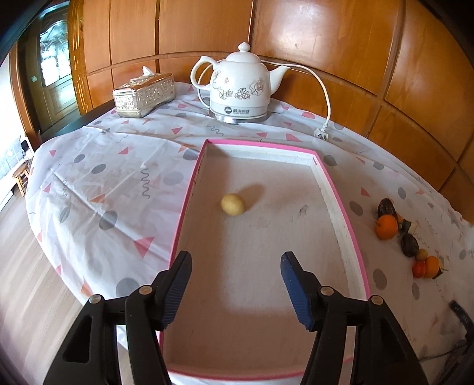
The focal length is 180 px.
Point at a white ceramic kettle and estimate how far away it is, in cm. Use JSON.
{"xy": [240, 87], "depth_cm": 32.3}
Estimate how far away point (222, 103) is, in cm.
36.0
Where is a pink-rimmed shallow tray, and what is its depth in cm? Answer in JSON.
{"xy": [236, 326], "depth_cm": 13.4}
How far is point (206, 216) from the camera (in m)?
0.21
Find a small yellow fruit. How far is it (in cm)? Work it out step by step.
Location: (233, 205)
Opposite edges: (229, 194), (236, 215)
Size in pixels = √((236 − 229)² + (215 − 194)²) = 22 px
Real size ≈ 2.5 cm
Distance = focal length × real size ÷ size in pixels = 180 × 2.5 ÷ 22 = 20.5 cm
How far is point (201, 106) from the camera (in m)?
0.45
